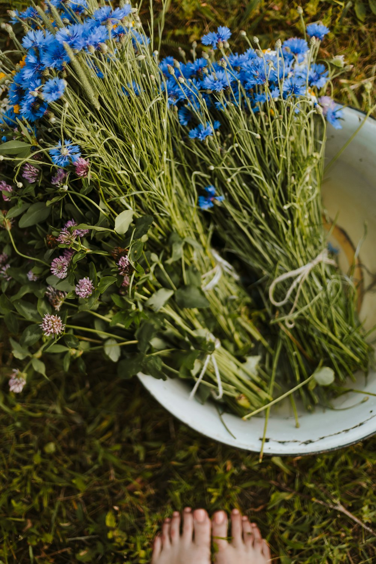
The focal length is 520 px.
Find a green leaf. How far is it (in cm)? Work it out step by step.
Position in the image: (190, 297)
Edges: (175, 293), (208, 302)
Size in pixels = √((208 - 175)² + (302 - 293)²) = 34 px
Actual size ≈ 4.2 cm
Distance = focal length · actual size / size in pixels = 520 · 4.2 / 34 = 64.2 cm
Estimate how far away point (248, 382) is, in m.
0.695
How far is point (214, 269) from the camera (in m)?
0.688
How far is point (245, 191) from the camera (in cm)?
65.9
